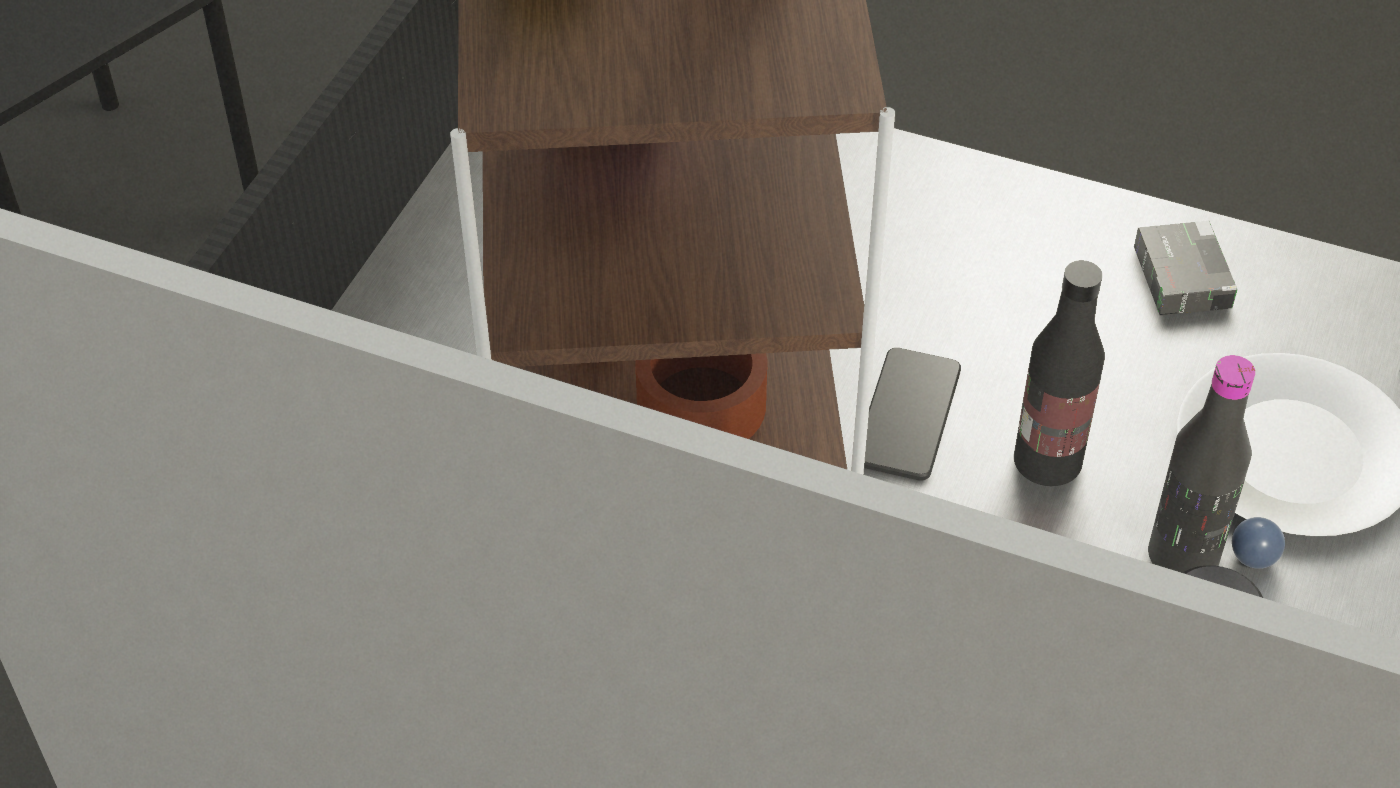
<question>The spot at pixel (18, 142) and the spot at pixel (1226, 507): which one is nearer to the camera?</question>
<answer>the spot at pixel (1226, 507)</answer>
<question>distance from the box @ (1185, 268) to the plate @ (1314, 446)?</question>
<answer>0.7 feet</answer>
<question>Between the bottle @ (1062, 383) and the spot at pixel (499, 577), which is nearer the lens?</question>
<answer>the spot at pixel (499, 577)</answer>
